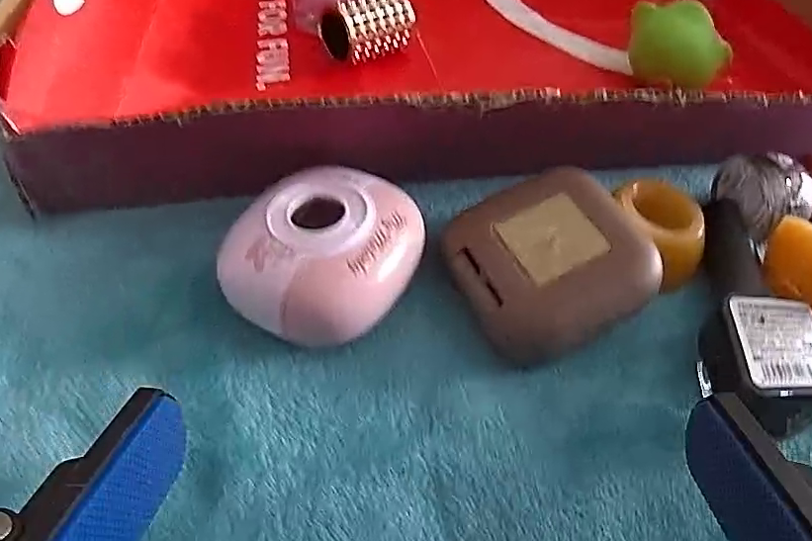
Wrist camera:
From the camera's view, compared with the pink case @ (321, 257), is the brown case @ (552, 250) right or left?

right

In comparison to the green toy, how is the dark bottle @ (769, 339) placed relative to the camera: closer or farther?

closer

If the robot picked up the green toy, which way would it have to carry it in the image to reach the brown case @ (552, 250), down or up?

down

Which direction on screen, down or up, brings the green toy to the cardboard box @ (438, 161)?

down

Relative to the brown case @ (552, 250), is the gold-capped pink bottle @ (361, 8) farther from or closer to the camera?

farther

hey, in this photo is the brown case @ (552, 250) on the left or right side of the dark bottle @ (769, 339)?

left

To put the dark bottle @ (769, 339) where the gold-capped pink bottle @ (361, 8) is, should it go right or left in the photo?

left

